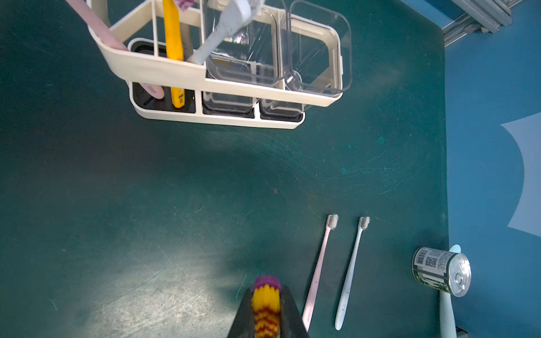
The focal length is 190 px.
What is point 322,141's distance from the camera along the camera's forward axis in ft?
1.06

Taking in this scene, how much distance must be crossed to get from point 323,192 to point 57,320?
35.3 centimetres

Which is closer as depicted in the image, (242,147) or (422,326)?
(242,147)

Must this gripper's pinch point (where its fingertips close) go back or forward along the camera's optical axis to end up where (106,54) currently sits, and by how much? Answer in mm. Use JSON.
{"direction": "forward", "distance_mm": 29}

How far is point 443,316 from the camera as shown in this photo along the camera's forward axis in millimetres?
398

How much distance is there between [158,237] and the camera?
226 millimetres

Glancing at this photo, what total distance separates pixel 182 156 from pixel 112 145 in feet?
0.24

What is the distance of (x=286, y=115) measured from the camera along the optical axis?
277mm

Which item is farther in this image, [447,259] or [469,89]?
[469,89]

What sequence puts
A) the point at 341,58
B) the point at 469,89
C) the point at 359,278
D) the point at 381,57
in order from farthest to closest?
the point at 469,89 → the point at 381,57 → the point at 359,278 → the point at 341,58

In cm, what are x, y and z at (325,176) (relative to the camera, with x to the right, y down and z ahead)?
(10.1, -1.2, 32.2)

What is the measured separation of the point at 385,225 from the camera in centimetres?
37.0

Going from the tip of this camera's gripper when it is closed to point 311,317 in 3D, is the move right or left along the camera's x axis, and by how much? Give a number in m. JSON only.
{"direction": "right", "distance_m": 0.072}

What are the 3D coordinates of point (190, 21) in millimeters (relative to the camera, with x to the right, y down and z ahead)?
(-60, -120, 150)

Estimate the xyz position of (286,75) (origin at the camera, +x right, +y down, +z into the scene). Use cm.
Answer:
(1.9, -10.1, 18.7)

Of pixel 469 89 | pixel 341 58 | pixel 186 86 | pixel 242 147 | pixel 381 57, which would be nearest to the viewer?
pixel 186 86

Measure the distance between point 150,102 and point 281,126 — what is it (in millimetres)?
171

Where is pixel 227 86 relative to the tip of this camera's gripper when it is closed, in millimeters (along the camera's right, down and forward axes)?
(-35, -132, 73)

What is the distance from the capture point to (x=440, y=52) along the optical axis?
1.539 ft

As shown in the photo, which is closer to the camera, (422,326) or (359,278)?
(359,278)

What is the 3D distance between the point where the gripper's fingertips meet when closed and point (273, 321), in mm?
16

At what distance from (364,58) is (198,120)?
343 millimetres

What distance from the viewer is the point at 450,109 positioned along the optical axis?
1.523 ft

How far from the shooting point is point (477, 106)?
1.417 feet

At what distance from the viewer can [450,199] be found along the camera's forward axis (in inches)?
17.79

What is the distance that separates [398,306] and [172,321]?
0.41 m

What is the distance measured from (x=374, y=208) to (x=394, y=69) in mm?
281
